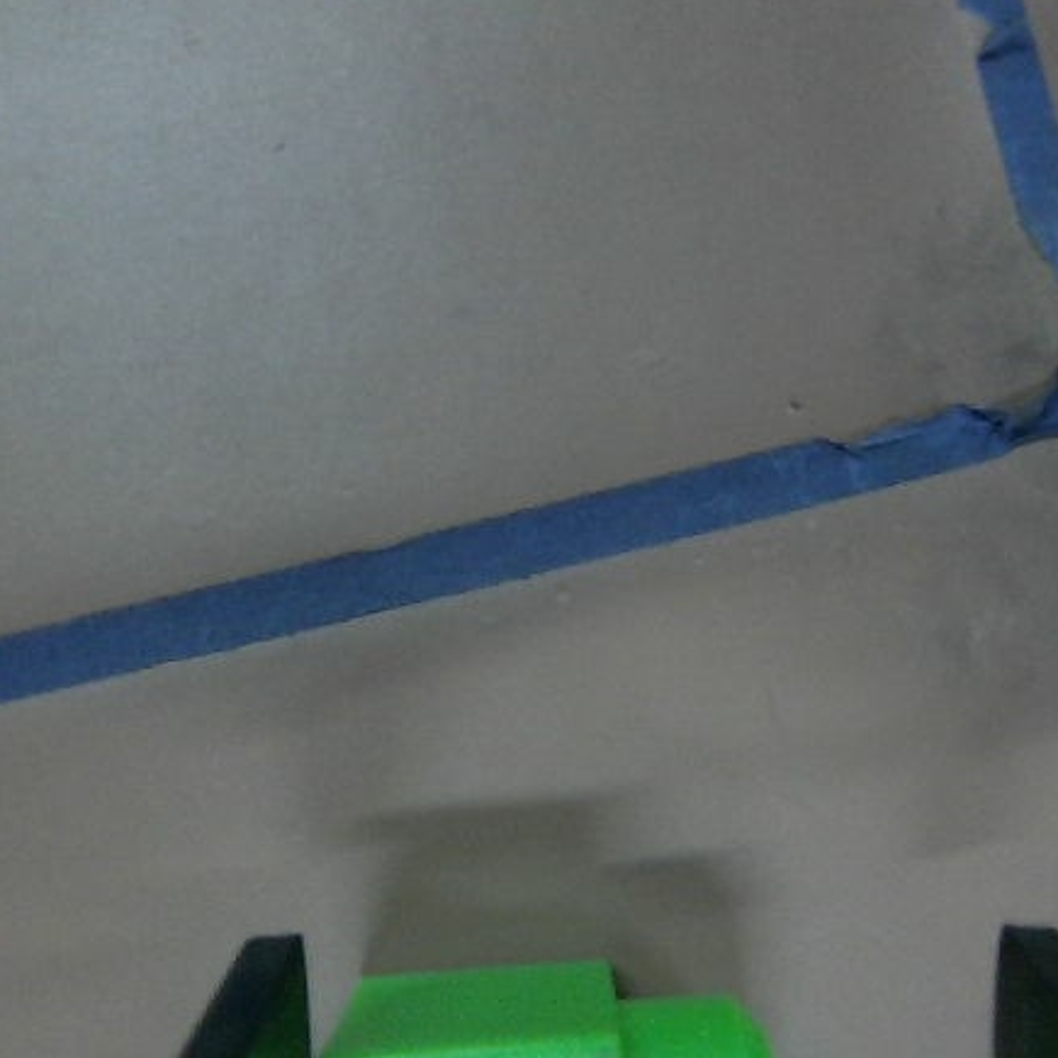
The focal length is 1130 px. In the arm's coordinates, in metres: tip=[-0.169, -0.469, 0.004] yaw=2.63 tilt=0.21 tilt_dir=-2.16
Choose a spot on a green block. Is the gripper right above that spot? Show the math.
Green block: at (521, 1049)
Spot straight below the gripper: (638, 938)
Error right in the picture ≈ -0.018 m
Error up in the picture ≈ -0.005 m
Picture right, in the arm's axes = (cos(yaw), sin(yaw)) = (cos(2.63), sin(2.63)) = (-0.872, 0.490)
Picture up, in the arm's axes = (-sin(yaw), cos(yaw)) = (-0.490, -0.872)
Move = error right · picture right + error up · picture up = -0.018 · (-0.872, 0.490) + (-0.005) · (-0.490, -0.872) = (0.018, -0.004) m
Target = tip + move = (-0.169, -0.469) + (0.018, -0.004) = (-0.151, -0.473) m
Distance to move = √(0.018² + (-0.004)²) = 0.018 m
Lined up (within 0.02 m)? 0.018 < 0.02, so yes
